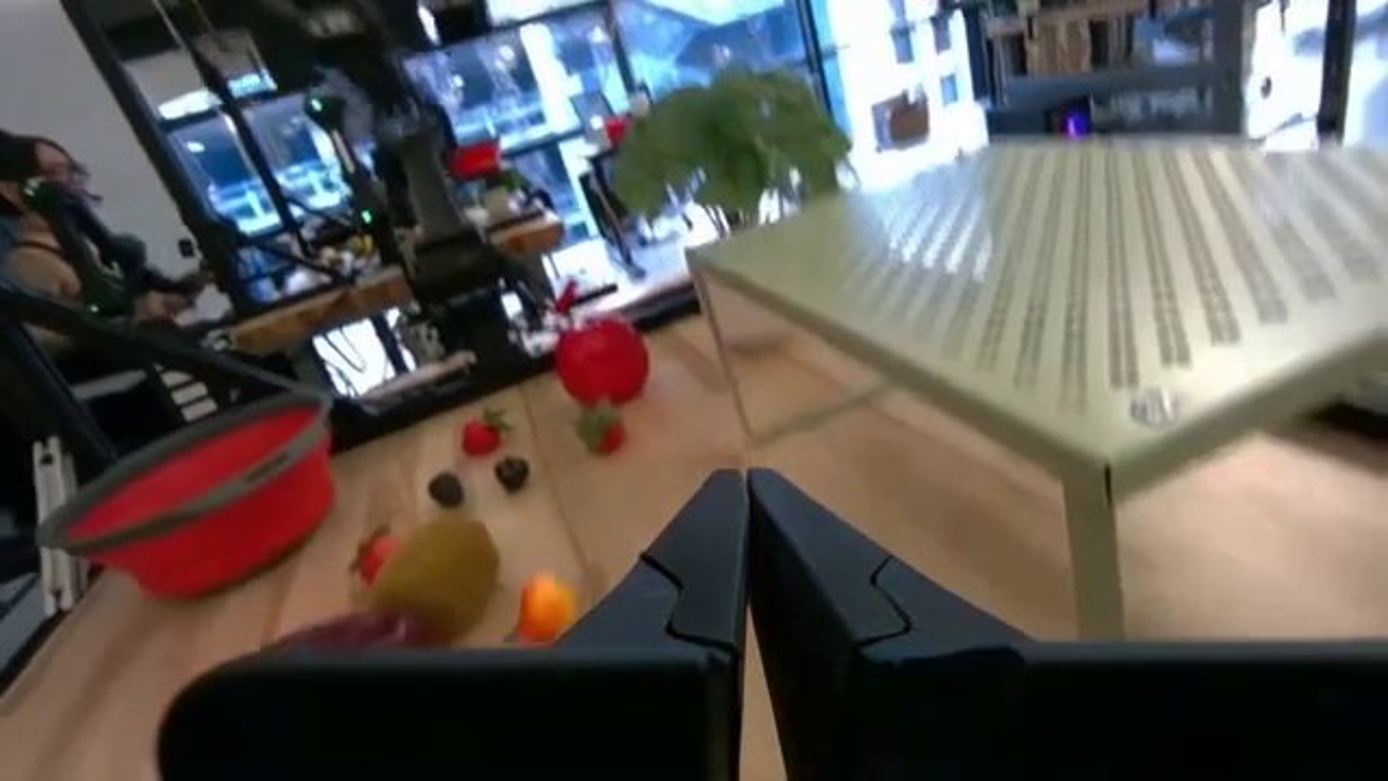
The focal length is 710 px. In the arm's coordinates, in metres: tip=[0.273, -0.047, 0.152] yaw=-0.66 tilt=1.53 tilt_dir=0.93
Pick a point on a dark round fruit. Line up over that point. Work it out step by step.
Dark round fruit: pixel (445, 487)
Going straight down, the gripper lands: below the picture
Gap right in the picture ≈ -0.246 m
Gap up in the picture ≈ 0.350 m
Picture right, in the arm's axes = (cos(yaw), sin(yaw)) = (cos(-0.66), sin(-0.66)) = (0.790, -0.613)
Picture up, in the arm's axes = (-sin(yaw), cos(yaw)) = (0.613, 0.790)
Move = gap right × picture right + gap up × picture up = -0.246 × (0.790, -0.613) + 0.350 × (0.613, 0.790) = (0.020, 0.427) m
Goal = tip + move = (0.273, -0.047) + (0.020, 0.427) = (0.293, 0.380) m
Length of the move = √(0.020² + 0.427²) = 0.427 m
Lined up before the move (within 0.02 m)? 0.427 ≥ 0.02, so no
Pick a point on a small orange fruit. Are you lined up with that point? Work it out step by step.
Small orange fruit: pixel (547, 597)
Going straight down, the gripper lands: below the picture
Gap right in the picture ≈ -0.132 m
Gap up in the picture ≈ 0.186 m
Picture right, in the arm's axes = (cos(yaw), sin(yaw)) = (cos(-0.66), sin(-0.66)) = (0.790, -0.613)
Picture up, in the arm's axes = (-sin(yaw), cos(yaw)) = (0.613, 0.790)
Move = gap right × picture right + gap up × picture up = -0.132 × (0.790, -0.613) + 0.186 × (0.613, 0.790) = (0.010, 0.228) m
Goal = tip + move = (0.273, -0.047) + (0.010, 0.228) = (0.283, 0.181) m
Length of the move = √(0.010² + 0.228²) = 0.228 m
Lined up (within 0.02 m)? 0.228 ≥ 0.02, so no
